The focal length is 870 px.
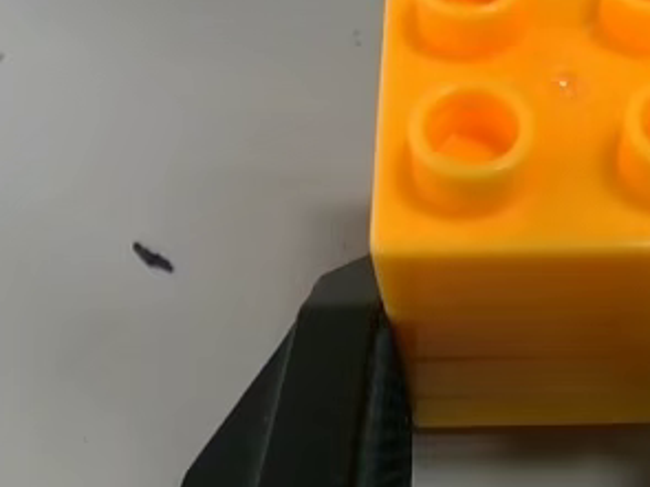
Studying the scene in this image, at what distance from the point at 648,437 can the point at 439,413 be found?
22mm

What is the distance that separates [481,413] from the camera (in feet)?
0.306

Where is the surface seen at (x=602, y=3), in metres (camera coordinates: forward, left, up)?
(0.078, -0.026, 0.023)

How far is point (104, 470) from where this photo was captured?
0.330ft

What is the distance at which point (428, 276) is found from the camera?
0.235ft

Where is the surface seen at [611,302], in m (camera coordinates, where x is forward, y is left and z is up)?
(0.072, -0.024, -0.005)

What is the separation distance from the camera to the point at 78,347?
10.9cm

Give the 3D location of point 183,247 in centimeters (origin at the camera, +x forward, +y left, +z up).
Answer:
(11.2, 1.7, 0.0)

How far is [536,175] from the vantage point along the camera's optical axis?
0.234 ft

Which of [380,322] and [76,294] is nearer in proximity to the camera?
[380,322]

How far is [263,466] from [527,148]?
1.25 inches

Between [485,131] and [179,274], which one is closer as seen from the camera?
[485,131]

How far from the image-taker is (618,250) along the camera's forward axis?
6.6 cm

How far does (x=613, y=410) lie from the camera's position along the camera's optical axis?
3.52 inches

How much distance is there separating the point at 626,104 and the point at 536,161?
0.010 meters

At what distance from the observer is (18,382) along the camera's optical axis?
108 millimetres

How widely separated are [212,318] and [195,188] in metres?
0.019

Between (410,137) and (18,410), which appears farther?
(18,410)

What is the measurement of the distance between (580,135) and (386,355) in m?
0.026

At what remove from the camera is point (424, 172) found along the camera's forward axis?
0.229 ft

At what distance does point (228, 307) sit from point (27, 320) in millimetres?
25
